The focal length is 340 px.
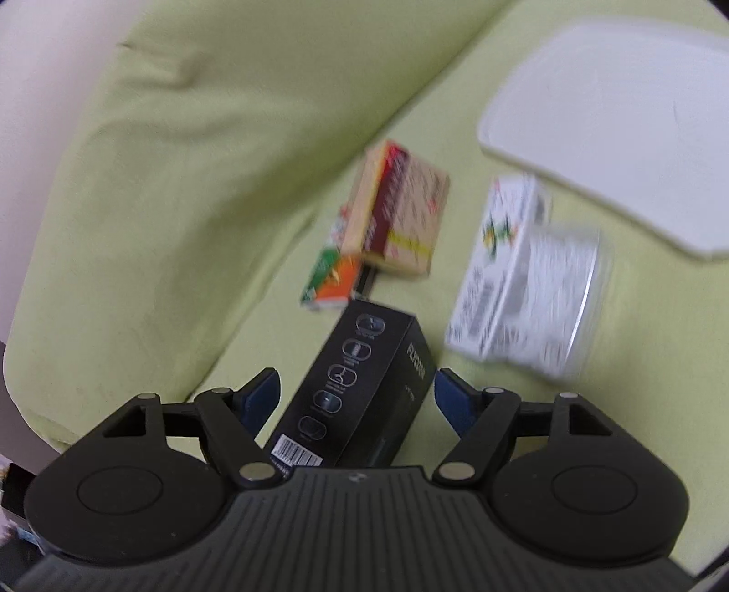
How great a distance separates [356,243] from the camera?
25.1cm

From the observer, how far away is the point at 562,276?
16.1 cm

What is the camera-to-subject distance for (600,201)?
6.60 inches

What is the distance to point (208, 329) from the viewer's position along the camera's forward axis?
51.1cm

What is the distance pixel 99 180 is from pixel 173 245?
0.554 ft

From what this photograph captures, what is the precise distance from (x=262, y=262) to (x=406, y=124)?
0.30 m

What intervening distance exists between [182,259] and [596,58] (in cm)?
56.9

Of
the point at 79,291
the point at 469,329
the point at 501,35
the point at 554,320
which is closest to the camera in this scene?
the point at 554,320

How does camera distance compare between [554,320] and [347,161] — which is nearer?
[554,320]

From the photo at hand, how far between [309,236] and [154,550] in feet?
1.55

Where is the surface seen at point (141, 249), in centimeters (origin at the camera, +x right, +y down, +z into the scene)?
(-32.7, -6.8, 43.1)

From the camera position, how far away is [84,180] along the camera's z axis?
37.4 cm

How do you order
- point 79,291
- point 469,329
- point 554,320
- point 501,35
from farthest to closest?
point 79,291
point 501,35
point 469,329
point 554,320

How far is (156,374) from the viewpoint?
19.90 inches

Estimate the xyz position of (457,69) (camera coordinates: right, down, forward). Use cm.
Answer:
(14.4, -33.4, 40.9)

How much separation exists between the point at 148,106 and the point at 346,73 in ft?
0.95

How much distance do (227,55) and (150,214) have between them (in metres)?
0.25

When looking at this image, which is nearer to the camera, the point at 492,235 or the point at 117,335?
the point at 492,235

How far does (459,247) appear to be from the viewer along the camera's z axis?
0.843ft

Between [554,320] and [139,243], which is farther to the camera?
[139,243]

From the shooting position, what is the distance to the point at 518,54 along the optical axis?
0.999ft

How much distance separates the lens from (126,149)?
378 mm

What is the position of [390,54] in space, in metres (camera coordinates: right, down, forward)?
(0.044, -0.343, 0.398)
